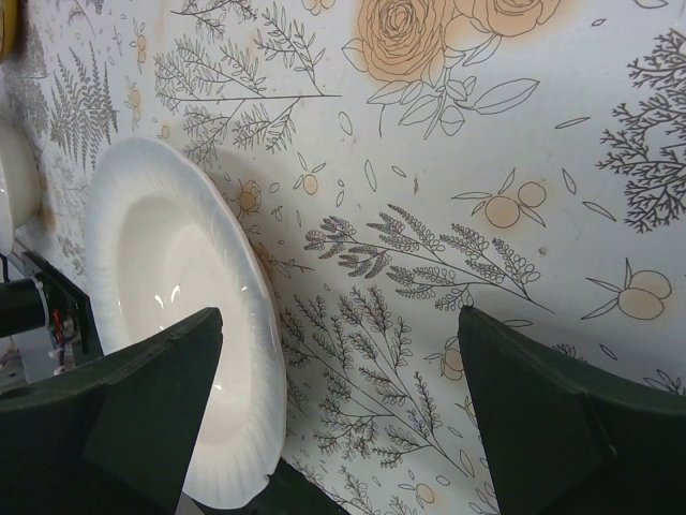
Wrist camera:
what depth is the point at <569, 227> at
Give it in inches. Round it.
It's about 5 in away.
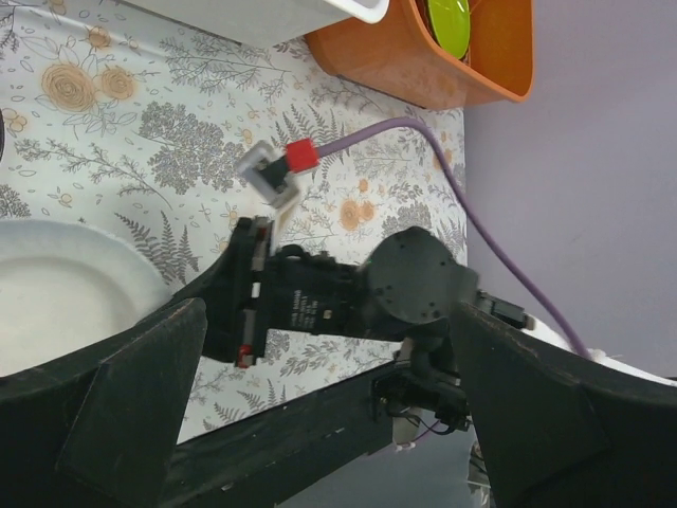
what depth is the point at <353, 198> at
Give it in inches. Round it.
It's about 24 in away.
